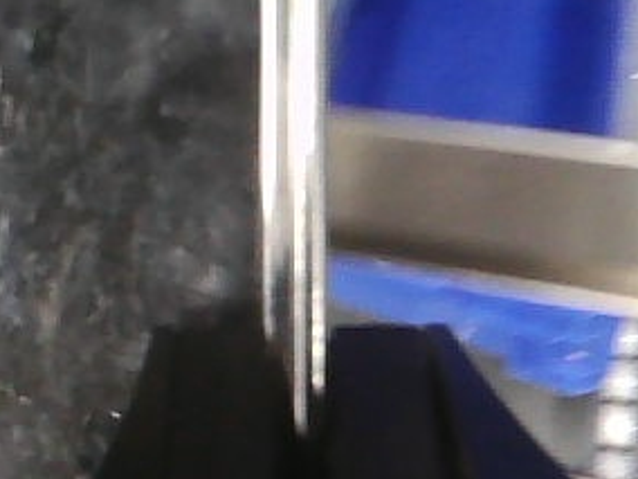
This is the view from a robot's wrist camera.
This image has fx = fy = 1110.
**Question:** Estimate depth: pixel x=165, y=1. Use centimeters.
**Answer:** 15.0 cm

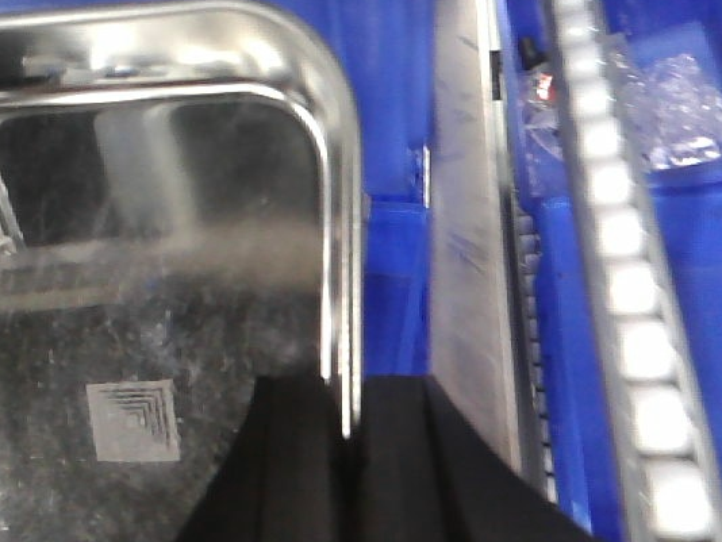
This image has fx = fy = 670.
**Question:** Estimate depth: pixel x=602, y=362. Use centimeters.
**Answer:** 32.3 cm

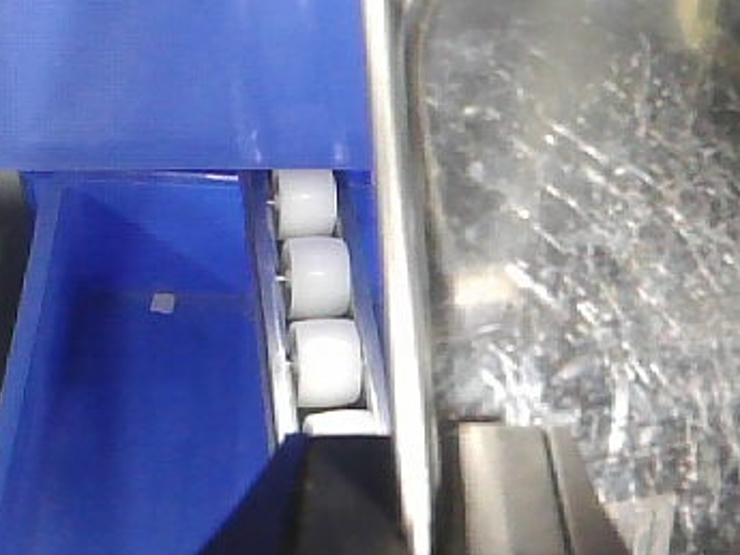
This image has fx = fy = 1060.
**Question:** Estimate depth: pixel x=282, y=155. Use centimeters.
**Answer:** 39.1 cm

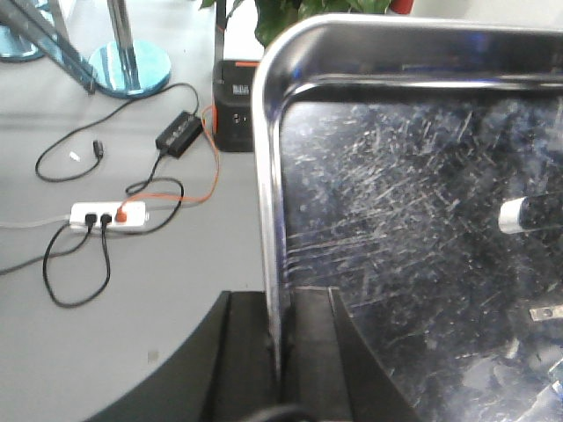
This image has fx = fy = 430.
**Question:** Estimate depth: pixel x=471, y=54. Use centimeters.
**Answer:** 19.9 cm

